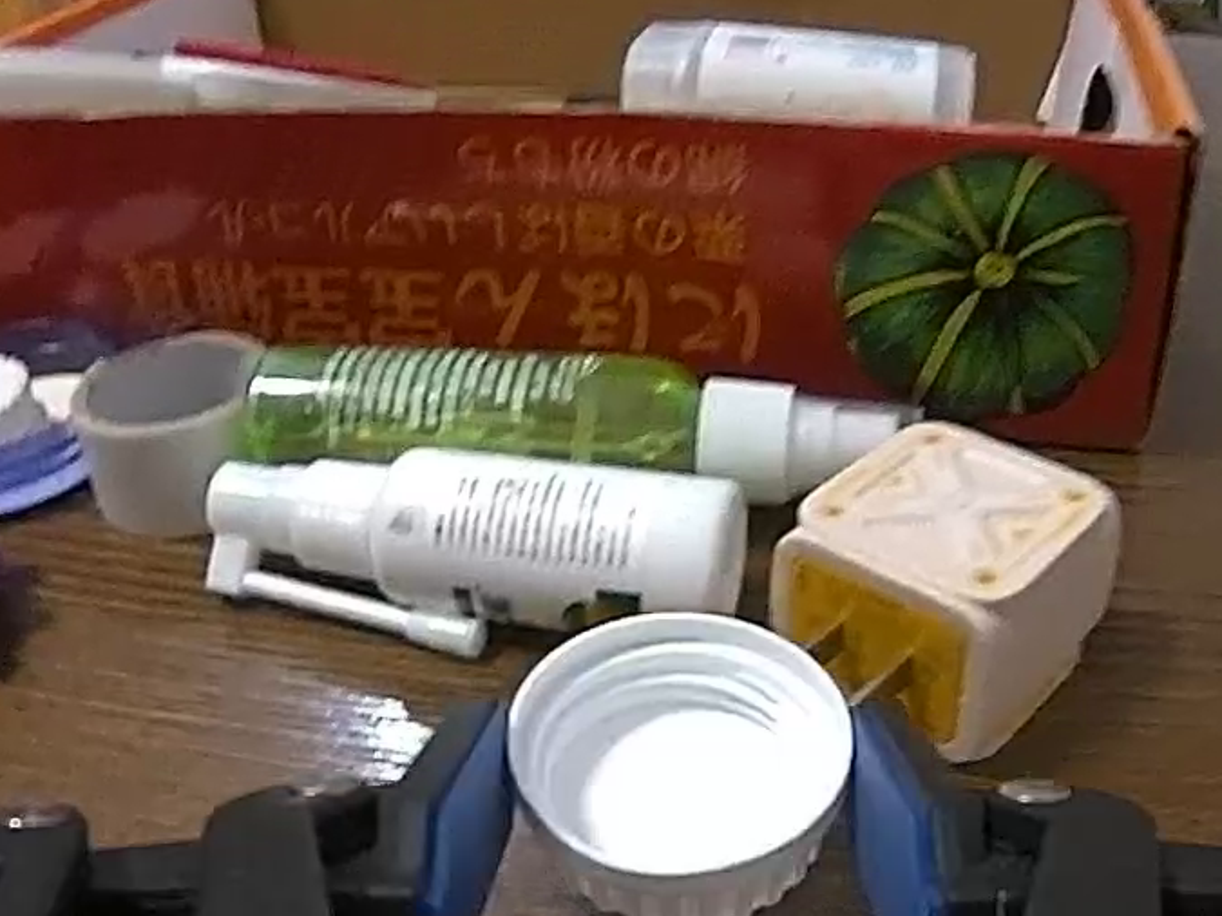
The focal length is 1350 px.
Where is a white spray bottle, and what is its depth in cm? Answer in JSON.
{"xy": [498, 529], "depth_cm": 21.8}
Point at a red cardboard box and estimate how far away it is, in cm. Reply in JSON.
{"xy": [534, 267], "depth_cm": 28.0}
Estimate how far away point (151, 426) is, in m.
0.249
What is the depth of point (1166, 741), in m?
0.202
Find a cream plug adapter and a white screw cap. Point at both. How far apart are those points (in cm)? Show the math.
Cream plug adapter: at (951, 583), depth ≈ 18.8 cm
White screw cap: at (679, 791), depth ≈ 13.7 cm
Difference in the image plane ≈ 4.1 cm
Depth difference = 18.8 − 13.7 = 5.1 cm
Total distance = √(difference in the image plane² + depth difference²) = √(4.1² + 5.1²) = 6.5 cm
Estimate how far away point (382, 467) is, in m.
0.237
